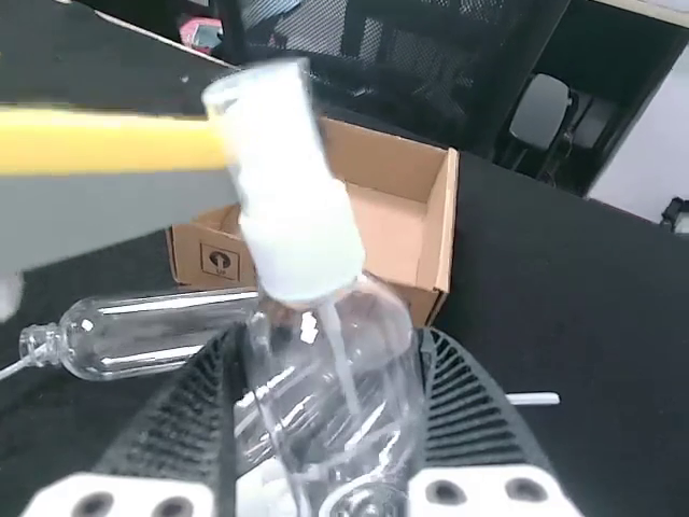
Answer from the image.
Q: From where the camera stands, is the surface at (x=591, y=335) or the cardboard box at (x=392, y=206) closer? Reply in plain English.
A: The nearer one is the surface at (x=591, y=335).
Q: What's the range from the camera to the surface at (x=580, y=352)? Reply in plain English.
A: Depth: 0.294 m.
Q: Pick the nearer of the surface at (x=359, y=489) and the surface at (x=129, y=457). Reply in plain English.
A: The surface at (x=129, y=457) is in front.
